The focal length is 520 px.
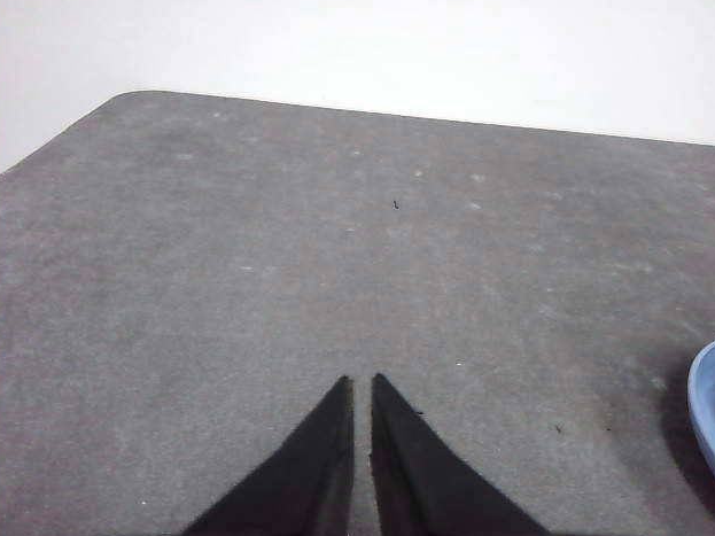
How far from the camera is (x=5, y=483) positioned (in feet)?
0.716

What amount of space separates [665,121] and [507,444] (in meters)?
0.648

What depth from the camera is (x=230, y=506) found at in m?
0.073

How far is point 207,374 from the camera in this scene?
28.1 cm

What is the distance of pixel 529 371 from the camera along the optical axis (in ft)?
1.016

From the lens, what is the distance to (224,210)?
438 mm

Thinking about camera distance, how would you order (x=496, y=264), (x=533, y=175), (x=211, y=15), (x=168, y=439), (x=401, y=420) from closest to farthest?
(x=401, y=420), (x=168, y=439), (x=496, y=264), (x=533, y=175), (x=211, y=15)

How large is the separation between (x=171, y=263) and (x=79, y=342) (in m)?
0.089

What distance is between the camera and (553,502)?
0.776 ft

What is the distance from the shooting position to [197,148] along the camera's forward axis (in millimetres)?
549

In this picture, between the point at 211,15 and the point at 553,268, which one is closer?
the point at 553,268

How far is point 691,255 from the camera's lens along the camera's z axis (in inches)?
17.90

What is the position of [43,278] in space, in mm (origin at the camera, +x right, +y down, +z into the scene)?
(-201, 7, 337)

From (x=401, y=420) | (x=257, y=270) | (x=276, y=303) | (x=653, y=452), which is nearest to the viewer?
(x=401, y=420)

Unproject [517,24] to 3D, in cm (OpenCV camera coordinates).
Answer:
(19.9, -30.4, 65.0)

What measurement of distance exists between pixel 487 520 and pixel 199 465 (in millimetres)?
196

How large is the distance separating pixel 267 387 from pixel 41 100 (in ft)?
2.026

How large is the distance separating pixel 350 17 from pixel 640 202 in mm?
401

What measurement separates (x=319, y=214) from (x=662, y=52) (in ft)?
1.751

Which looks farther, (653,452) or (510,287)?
(510,287)

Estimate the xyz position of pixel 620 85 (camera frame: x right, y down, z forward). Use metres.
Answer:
(0.349, -0.243, 0.692)

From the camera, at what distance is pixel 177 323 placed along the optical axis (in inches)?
12.36

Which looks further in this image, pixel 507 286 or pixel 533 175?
pixel 533 175
